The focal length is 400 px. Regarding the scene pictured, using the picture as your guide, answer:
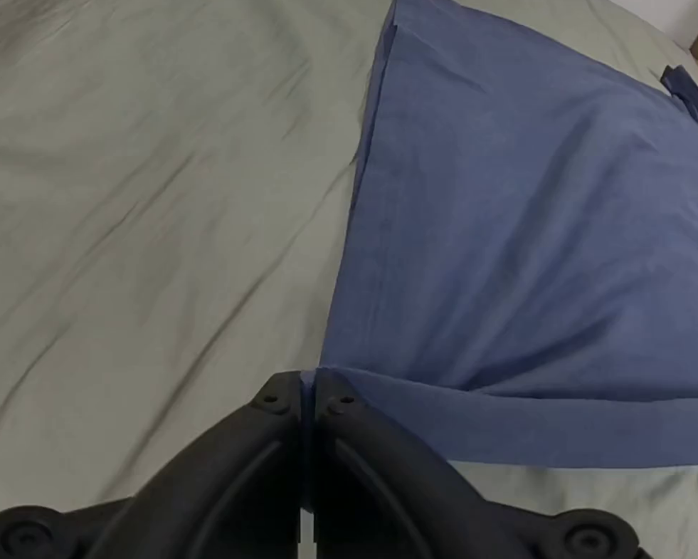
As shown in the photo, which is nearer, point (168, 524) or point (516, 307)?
point (168, 524)

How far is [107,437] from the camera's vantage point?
4.94 inches

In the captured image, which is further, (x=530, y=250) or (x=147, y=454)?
(x=530, y=250)

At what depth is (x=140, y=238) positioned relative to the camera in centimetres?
16.7

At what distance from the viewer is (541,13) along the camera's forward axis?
1.529ft

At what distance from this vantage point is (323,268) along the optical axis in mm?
181

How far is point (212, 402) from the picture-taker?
0.14m

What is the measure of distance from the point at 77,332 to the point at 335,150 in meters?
0.16

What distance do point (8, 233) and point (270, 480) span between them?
17.3 cm

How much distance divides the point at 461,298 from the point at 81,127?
22.9 centimetres

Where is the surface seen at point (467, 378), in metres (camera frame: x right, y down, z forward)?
(0.051, 0.044, 0.170)

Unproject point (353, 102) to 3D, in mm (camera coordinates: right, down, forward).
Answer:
(4, -114, 246)

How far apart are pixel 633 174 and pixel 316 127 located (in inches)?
10.27

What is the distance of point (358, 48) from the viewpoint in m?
0.28

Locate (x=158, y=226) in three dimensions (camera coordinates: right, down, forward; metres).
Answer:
(-0.088, -0.023, 0.172)

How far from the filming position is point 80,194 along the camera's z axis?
0.553ft

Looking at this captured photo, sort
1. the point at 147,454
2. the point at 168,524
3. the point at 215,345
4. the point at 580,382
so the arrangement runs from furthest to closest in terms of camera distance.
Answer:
the point at 580,382 → the point at 215,345 → the point at 147,454 → the point at 168,524

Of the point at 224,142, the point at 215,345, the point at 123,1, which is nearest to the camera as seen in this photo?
the point at 215,345

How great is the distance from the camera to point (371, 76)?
0.27 m

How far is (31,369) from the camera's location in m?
0.13

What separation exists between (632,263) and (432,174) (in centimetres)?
14.6

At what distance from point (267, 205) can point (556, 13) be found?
60.2 cm

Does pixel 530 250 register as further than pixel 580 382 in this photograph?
Yes
